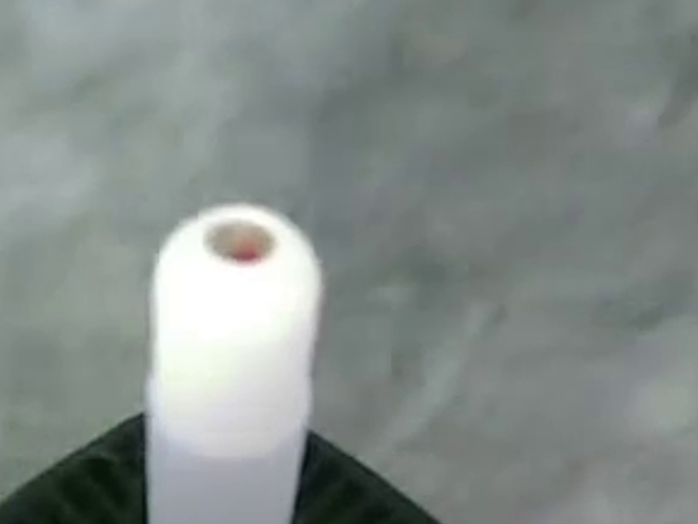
Depth check: is the white-capped pen located at (223, 411) in front of point (614, 445) from the camera's point of view? Answer: yes
For point (22, 416) and point (216, 452), whose distance to the camera is larger? Answer: point (22, 416)
I want the one farther from the camera, point (655, 385) or point (240, 361). Answer: point (655, 385)
What distance separates point (614, 182) from the camera, in cm? Leave out the unit. Answer: 15.5
